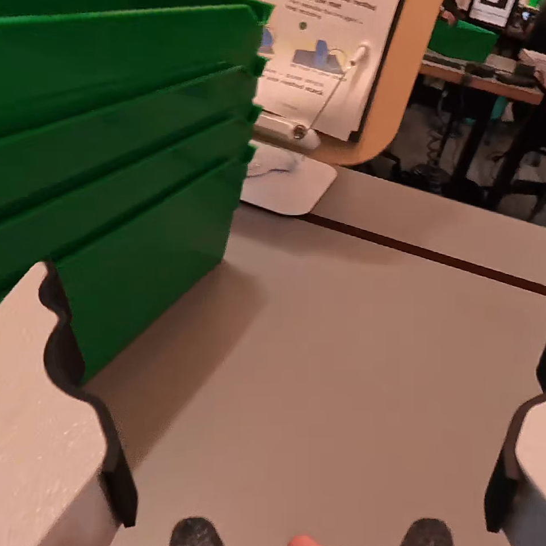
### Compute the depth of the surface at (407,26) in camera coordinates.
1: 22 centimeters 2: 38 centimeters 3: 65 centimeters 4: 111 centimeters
2

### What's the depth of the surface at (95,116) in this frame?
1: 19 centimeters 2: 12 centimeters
1

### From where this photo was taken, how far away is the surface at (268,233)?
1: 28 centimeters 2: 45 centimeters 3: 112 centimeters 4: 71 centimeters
2

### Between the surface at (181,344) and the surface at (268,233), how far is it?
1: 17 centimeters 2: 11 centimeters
1

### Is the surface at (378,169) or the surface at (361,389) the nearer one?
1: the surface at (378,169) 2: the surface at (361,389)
2

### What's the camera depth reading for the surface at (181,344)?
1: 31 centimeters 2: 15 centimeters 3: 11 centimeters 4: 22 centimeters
1

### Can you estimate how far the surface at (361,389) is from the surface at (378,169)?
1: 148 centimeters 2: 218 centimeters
2

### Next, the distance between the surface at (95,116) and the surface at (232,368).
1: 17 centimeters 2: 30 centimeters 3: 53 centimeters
1

